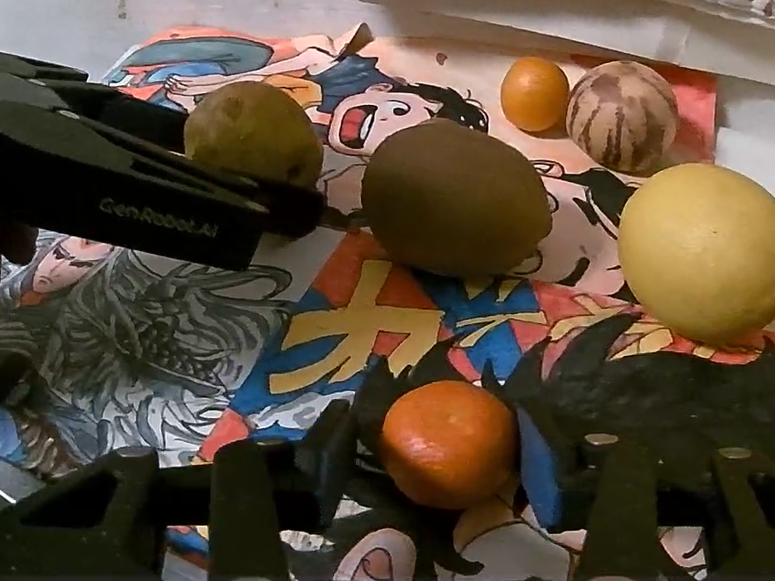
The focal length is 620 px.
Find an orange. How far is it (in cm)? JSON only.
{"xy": [446, 437], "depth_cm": 12.9}
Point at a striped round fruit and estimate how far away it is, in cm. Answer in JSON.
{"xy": [620, 105], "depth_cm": 24.6}
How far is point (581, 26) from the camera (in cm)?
28.2
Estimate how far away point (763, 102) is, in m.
0.283
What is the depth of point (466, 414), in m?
0.133
